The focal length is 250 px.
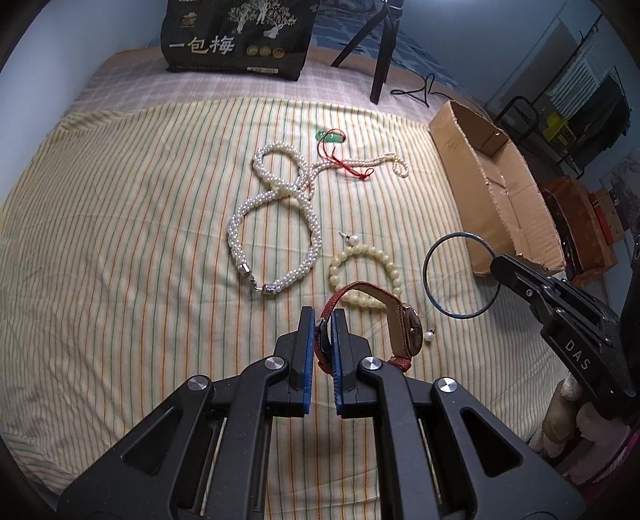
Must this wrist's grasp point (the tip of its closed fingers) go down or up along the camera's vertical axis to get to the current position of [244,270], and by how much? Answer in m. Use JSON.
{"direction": "up", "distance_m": 0.022}

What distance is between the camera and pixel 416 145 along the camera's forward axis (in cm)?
29.7

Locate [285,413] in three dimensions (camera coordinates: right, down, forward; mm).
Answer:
(-10, 48, 62)

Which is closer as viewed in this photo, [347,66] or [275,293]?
[275,293]

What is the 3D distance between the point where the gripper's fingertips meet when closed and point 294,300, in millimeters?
51

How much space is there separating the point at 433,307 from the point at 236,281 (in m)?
0.170

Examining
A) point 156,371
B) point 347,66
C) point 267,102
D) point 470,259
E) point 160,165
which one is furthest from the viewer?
point 347,66

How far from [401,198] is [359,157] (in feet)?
0.215

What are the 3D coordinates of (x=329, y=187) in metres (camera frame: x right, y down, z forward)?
(0.008, -0.061, 0.227)

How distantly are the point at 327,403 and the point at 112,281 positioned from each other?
189 mm

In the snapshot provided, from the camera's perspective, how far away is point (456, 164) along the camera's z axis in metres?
0.258

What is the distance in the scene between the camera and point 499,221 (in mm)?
189

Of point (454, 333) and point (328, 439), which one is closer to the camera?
point (328, 439)

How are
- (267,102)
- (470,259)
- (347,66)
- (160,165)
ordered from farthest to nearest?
(347,66), (267,102), (470,259), (160,165)

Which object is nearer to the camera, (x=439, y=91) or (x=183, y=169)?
(x=183, y=169)

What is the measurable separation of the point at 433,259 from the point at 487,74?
7.026 ft

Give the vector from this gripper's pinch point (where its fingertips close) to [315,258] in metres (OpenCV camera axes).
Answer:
(-0.003, -0.030, 0.061)

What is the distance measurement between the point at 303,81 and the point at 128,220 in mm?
308

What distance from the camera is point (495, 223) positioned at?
194mm

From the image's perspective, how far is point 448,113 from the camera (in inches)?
10.43

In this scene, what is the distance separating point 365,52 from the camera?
1.588ft

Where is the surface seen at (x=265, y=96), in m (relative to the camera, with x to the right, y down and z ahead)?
(-0.071, -0.201, 0.268)

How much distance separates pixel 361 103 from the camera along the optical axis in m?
0.313

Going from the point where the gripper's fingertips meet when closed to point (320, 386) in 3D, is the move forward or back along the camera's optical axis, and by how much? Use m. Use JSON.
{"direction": "forward", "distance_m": 0.027}

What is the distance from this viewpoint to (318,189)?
0.736ft

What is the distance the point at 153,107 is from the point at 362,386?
1.139ft

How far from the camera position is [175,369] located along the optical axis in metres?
0.136
